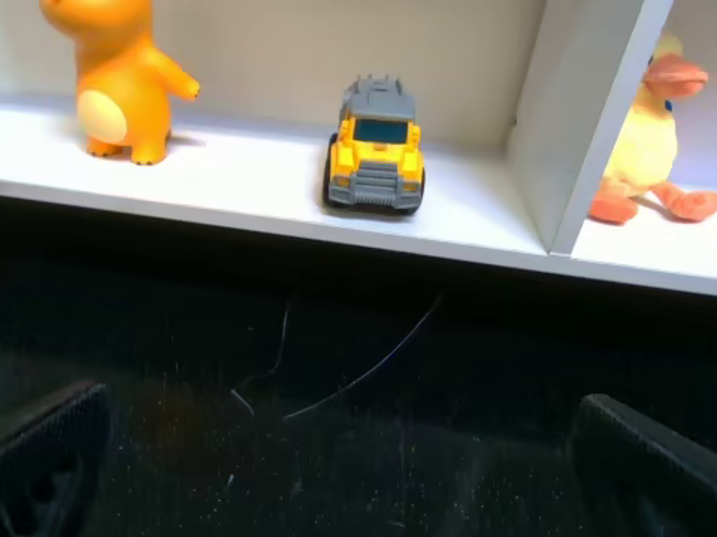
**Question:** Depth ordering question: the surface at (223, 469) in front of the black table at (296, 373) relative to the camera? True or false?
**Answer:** true

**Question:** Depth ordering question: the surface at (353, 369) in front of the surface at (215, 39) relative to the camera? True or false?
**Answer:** true

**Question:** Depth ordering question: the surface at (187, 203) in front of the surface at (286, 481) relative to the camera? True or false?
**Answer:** false

